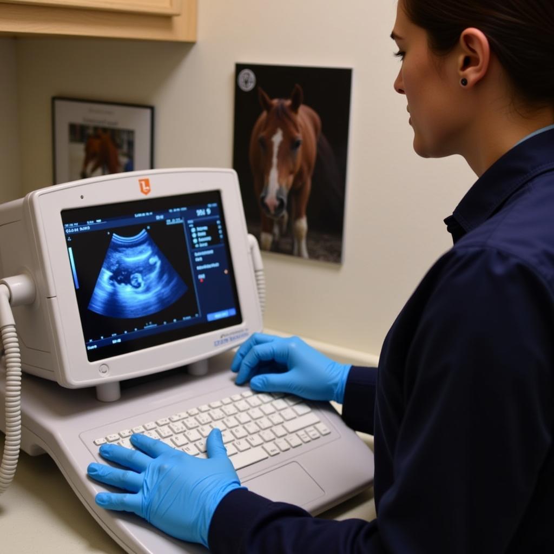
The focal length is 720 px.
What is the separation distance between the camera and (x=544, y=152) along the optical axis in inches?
26.8

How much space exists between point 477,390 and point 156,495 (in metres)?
0.40

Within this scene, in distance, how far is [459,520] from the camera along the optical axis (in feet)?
2.00

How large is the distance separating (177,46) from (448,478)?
114 cm

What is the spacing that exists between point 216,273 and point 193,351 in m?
0.13

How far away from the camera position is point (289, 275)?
4.73 ft

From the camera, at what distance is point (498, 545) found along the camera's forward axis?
2.02ft

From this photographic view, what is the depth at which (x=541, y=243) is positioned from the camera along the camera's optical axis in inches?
23.3

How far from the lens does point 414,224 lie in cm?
127

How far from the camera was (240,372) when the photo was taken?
3.58ft

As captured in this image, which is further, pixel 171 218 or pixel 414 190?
pixel 414 190

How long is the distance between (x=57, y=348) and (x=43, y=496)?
189mm

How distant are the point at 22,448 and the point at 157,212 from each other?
14.6 inches

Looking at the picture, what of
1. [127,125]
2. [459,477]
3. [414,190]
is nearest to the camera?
[459,477]

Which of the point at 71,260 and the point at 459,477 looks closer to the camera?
the point at 459,477

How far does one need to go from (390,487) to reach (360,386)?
391mm

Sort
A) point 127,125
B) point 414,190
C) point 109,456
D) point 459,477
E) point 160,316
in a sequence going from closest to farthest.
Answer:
point 459,477, point 109,456, point 160,316, point 414,190, point 127,125

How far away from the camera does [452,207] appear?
1229 millimetres

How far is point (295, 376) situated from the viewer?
1.07 m

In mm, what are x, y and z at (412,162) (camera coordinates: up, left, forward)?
(201, -237, 1254)

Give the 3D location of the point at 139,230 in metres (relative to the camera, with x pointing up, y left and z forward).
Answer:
(0.07, 0.19, 1.01)

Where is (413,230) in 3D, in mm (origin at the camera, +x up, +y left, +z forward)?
(82, -242, 1276)

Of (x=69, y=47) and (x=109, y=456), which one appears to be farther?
(x=69, y=47)
